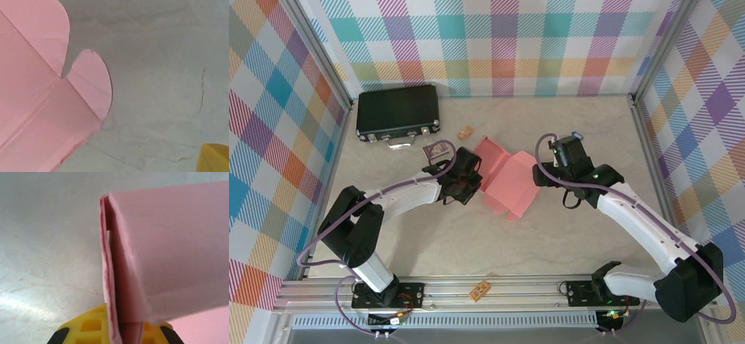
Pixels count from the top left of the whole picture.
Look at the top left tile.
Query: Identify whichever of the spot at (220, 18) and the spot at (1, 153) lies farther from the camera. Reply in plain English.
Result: The more distant is the spot at (220, 18).
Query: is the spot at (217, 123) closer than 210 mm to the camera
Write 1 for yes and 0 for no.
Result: 0
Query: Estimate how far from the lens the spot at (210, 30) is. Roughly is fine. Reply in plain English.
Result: It's roughly 285 mm from the lens.
